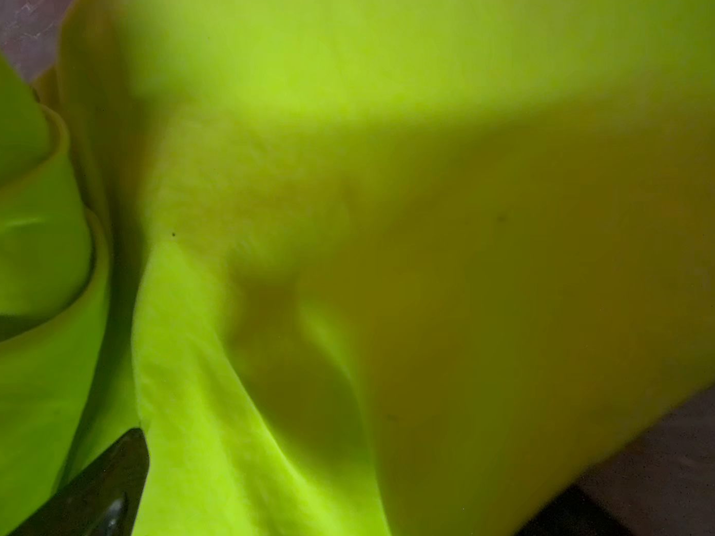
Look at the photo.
Distance of the spot at pixel (x=277, y=30) from the lens? A rough figure will do. Tell me briefly.
It's about 4 inches away.

Is the spot at pixel (x=634, y=110) at less than 2 inches from the camera? True or false?
false

The spot at pixel (x=315, y=344) is how far from the camera? A rough figure will do. Tell me briefly.
4 inches, roughly.

How far is the spot at pixel (x=277, y=30) away from the spot at pixel (x=679, y=16)? A rough figure will do. Tell me briefly.
About 4 inches.

Give me the range from the camera to the spot at pixel (x=606, y=116). A rough figure will do. Tell me briefly.
It's 3 inches away.

